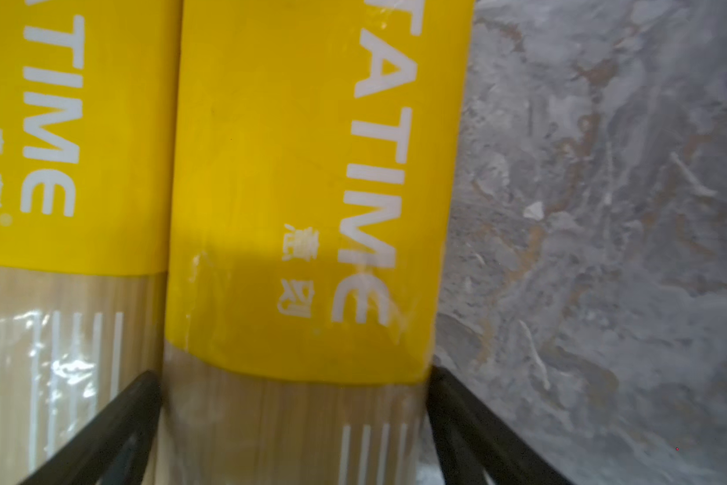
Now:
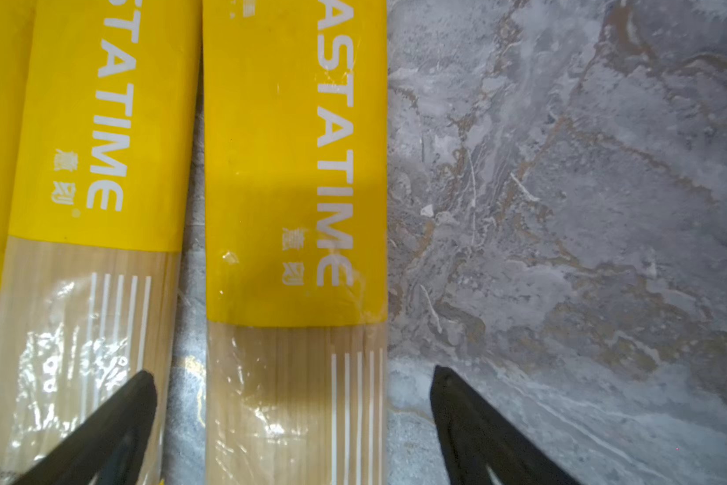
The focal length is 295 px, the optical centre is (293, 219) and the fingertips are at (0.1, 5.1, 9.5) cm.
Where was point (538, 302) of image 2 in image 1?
[704, 349]
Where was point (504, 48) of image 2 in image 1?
out of view
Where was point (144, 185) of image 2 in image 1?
[107, 175]
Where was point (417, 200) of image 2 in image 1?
[518, 195]
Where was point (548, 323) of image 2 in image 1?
[718, 380]
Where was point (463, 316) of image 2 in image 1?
[585, 367]
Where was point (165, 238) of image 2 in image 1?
[142, 255]
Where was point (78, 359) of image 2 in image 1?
[21, 443]
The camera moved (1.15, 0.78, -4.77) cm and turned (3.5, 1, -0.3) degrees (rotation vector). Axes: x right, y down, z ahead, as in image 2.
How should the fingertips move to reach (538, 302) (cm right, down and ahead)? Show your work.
Match in image 1: (704, 349)
Lens distortion: small
With the camera's turn undone = (704, 349) rotated by (-3.5, -1, 0.3) degrees = (700, 370)
Disparity in x = 700 - 538 = 162 px
Pixels from centre = 700 - 293 = 407 px
Depth = (focal length · move right - pixels from centre · move ahead) / disparity = (295 · 1.15 - 407 · (-4.77)) / 162 = (339.25 - (-1941.39)) / 162 = 2280.64 / 162 = 14.1 cm
Right of the camera ≈ 11.8 cm
Down from the camera ≈ 3.7 cm
Offset = (right, down, depth) - fingertips = (11.8, 3.7, 14.1) - (0.1, 5.1, 9.5) = (11.7, -1.4, 4.6) cm
Between the fingers? no
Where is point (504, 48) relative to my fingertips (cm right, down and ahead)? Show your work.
Match in image 1: out of view, so can't triangulate
Depth by eye ≈ 14.5 cm
Right of the camera ≈ 10.4 cm
Down from the camera ≈ -7.9 cm
Offset = (right, down, depth) - fingertips = (10.4, -7.9, 14.5) - (0.1, 5.1, 9.5) = (10.3, -13.0, 5.0) cm
Between the fingers? no
